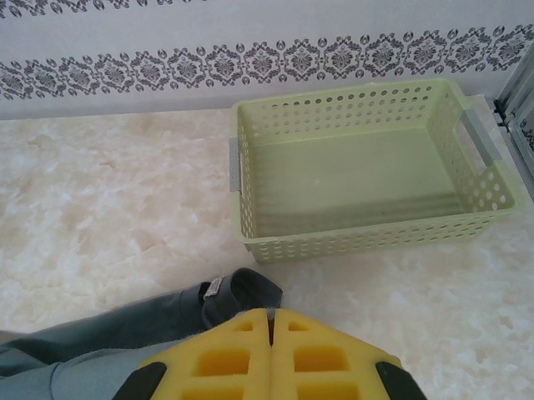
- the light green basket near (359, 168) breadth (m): 0.297
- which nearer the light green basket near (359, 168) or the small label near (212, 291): small label
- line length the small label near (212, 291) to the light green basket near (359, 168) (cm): 26.0
